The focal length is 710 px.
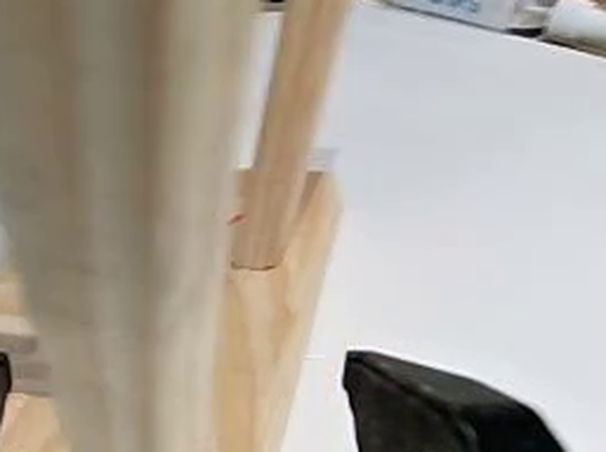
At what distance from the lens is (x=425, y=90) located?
1.426 feet

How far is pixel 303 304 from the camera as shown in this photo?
28.0 centimetres

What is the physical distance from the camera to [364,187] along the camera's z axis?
14.54 inches

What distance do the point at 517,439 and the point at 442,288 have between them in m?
0.24

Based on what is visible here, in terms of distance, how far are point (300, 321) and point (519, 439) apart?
0.672ft

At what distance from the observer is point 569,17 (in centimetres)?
46.2

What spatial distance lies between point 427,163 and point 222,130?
1.021ft

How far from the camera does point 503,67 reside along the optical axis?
44.9cm

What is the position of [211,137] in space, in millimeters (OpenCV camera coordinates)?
(-10, -9, 75)

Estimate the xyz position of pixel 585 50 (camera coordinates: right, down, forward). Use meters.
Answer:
(0.156, -0.096, 0.462)

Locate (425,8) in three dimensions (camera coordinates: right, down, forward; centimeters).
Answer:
(7.4, -13.5, 50.0)

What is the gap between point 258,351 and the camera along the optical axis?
0.836 feet

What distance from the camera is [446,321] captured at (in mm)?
297

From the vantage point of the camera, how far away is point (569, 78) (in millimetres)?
433

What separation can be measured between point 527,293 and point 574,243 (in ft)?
0.12

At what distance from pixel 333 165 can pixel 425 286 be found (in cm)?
9.8

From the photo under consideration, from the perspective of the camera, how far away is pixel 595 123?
0.40 metres
